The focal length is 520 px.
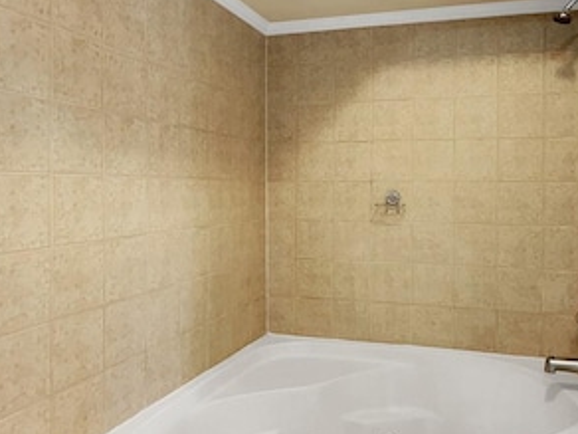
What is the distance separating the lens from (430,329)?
2454 millimetres

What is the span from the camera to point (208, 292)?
2224 mm

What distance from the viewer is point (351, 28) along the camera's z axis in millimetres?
2543

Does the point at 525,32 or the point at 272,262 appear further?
the point at 272,262

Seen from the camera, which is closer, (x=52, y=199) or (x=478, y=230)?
(x=52, y=199)

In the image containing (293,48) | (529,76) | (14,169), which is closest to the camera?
(14,169)

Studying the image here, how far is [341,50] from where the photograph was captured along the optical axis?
2564 millimetres

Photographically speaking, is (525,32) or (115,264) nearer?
(115,264)

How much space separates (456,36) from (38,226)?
191cm

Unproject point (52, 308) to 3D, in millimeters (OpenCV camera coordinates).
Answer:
(-623, 241, 1480)

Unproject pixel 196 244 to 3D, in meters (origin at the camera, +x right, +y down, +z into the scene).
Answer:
(-0.35, 0.11, 2.13)

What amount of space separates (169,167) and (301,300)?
1.07 metres

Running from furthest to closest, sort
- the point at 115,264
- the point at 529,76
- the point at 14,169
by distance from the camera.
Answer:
the point at 529,76 → the point at 115,264 → the point at 14,169

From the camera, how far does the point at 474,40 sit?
233 cm

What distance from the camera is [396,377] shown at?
2349 millimetres

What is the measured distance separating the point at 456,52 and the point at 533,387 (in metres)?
1.52

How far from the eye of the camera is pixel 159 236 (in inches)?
75.1

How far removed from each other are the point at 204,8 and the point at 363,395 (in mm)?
1777

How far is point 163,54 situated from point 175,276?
0.80 m

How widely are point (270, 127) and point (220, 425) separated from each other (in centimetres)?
143

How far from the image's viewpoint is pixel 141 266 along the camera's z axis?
1815mm

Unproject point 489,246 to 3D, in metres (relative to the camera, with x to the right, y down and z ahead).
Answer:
(0.94, 0.13, 2.34)

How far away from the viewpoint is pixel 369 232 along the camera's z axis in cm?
255
